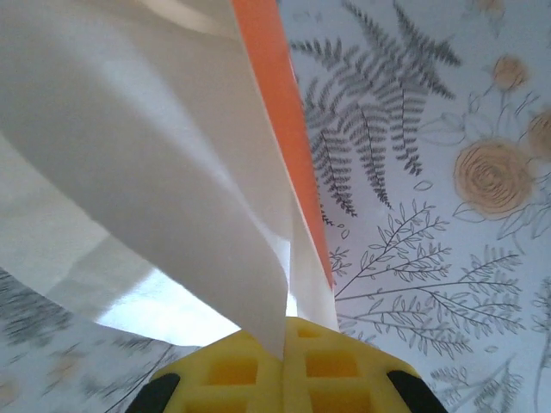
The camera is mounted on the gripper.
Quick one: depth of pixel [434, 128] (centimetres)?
17.1 centimetres.
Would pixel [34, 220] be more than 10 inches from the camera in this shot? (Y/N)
N.
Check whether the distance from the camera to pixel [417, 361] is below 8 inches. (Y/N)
Y.
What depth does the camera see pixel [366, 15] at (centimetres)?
17.8 centimetres.
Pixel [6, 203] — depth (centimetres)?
15.8 centimetres.
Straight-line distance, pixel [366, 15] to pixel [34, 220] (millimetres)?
198 millimetres.
